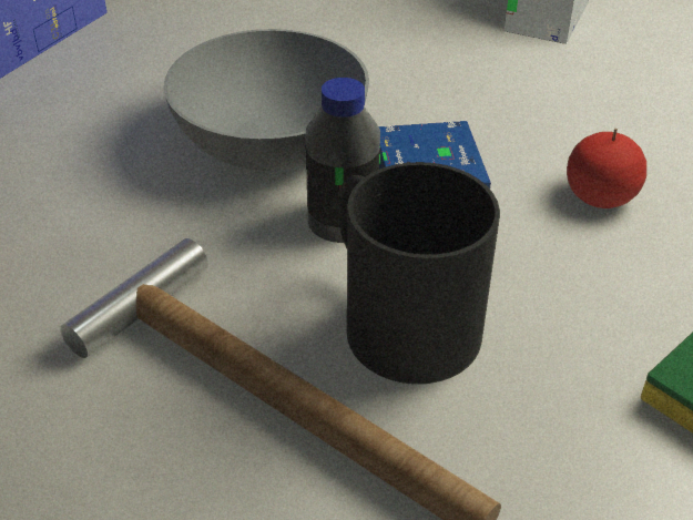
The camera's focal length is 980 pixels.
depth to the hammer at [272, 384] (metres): 0.600
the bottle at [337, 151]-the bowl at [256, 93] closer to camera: bottle
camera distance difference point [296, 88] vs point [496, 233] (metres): 0.275
